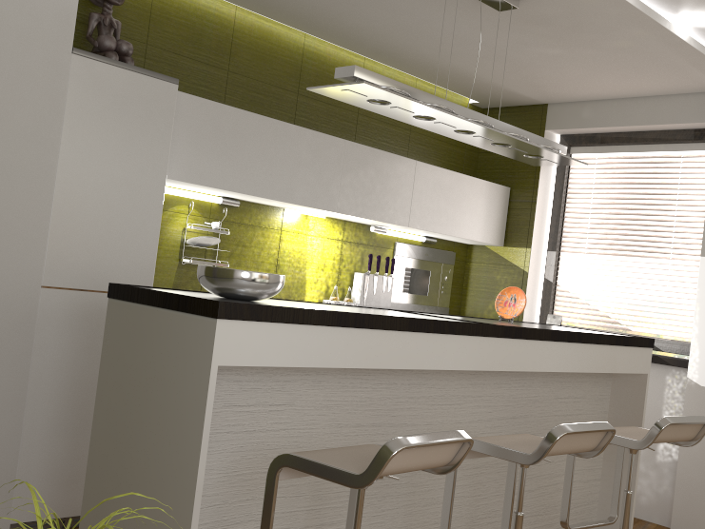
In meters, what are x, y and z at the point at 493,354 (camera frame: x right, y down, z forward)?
(0.60, 0.38, 3.57)

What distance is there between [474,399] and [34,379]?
192 cm

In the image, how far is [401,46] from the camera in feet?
16.4

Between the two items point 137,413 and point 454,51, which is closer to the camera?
point 137,413

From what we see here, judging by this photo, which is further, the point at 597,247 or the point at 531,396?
the point at 597,247

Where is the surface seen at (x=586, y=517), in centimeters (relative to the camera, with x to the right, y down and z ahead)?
(129, 139, 465)

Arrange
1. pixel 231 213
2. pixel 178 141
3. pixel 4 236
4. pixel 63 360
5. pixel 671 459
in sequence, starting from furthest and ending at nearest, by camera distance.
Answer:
pixel 671 459 → pixel 231 213 → pixel 178 141 → pixel 63 360 → pixel 4 236

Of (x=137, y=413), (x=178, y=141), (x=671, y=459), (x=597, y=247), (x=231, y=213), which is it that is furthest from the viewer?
(x=597, y=247)

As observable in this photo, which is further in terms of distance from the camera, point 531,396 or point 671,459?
point 671,459

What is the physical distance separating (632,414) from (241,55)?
2956 millimetres

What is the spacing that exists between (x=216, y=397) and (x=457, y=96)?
3.92 metres

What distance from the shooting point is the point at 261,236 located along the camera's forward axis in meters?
4.95

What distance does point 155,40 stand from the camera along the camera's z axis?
4372 mm

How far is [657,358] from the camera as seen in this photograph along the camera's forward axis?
17.0 ft

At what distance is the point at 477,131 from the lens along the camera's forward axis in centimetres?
382

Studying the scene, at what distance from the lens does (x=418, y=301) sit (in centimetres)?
598

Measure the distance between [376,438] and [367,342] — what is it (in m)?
0.56

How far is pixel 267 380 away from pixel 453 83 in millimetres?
3355

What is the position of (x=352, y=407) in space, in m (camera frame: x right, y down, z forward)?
(0.00, 0.56, 3.28)

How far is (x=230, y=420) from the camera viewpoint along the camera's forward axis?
2.86 metres

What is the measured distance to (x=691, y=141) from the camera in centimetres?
540

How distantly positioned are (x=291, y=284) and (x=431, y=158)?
1536 millimetres

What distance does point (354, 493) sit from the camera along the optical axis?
8.84 ft
